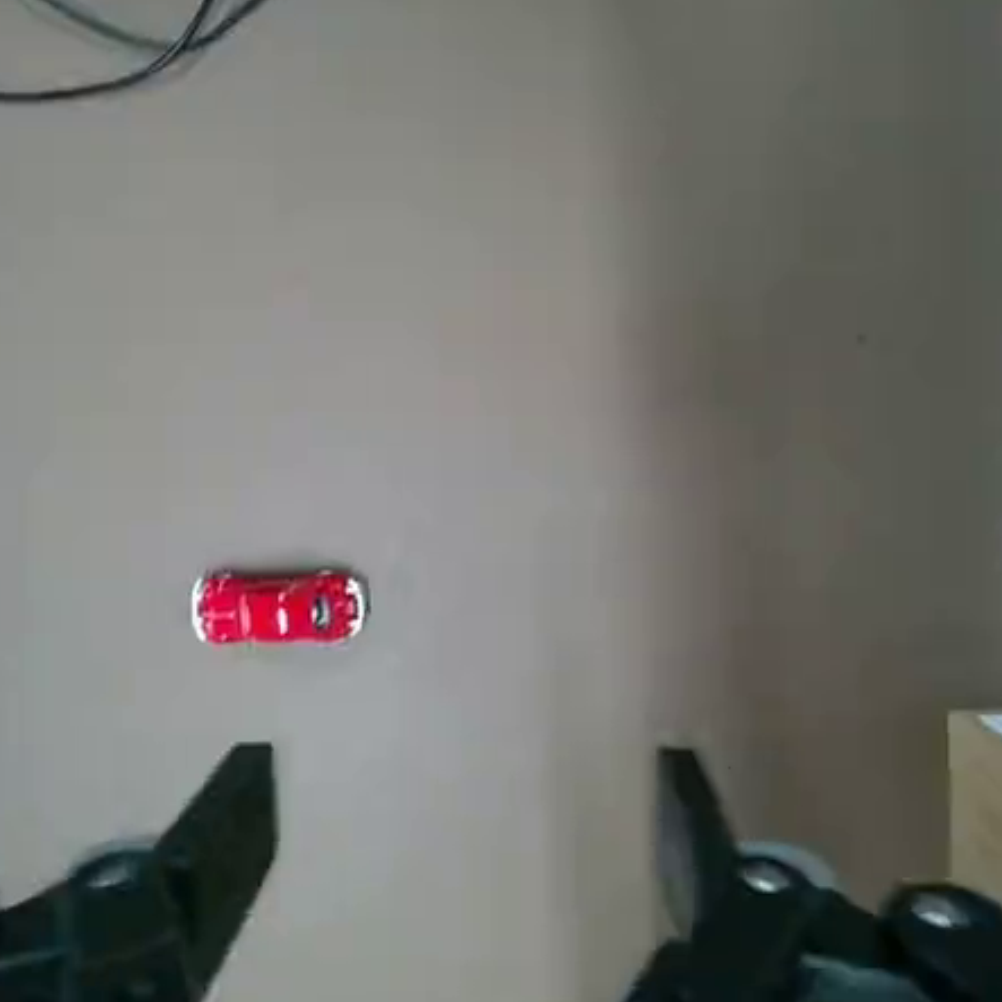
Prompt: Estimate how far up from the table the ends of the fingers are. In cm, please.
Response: 44.7

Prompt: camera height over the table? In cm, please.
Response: 59.8

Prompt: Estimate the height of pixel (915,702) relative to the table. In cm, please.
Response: 0.0

